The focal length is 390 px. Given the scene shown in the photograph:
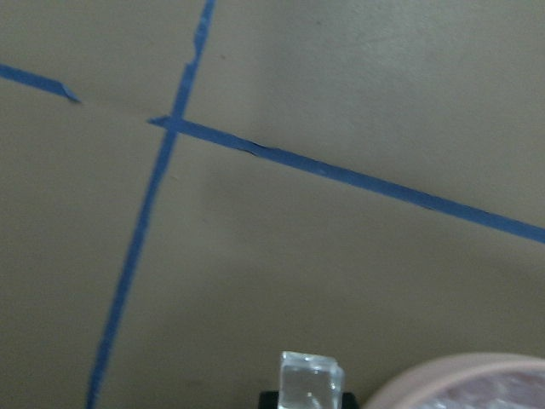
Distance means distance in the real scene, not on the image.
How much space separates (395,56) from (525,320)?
20.7cm

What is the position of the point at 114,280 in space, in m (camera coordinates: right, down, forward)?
(-0.116, 0.056, 0.287)

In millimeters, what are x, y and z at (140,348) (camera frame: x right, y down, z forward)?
(-96, 105, 284)

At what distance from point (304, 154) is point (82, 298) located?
193 mm

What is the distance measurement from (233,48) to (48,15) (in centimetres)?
14.4

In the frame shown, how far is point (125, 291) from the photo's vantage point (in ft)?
0.94

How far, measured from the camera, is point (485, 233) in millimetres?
276

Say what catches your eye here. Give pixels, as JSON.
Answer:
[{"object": "clear ice cube", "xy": [311, 381]}]

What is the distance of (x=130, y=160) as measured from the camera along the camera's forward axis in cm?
28.9

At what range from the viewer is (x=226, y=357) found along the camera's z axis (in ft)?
0.92

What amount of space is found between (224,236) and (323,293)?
8.1 centimetres

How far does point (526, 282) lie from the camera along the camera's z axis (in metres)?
0.27

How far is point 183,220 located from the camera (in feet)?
0.94

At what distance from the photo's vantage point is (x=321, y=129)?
0.28 meters

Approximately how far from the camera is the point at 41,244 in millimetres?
290
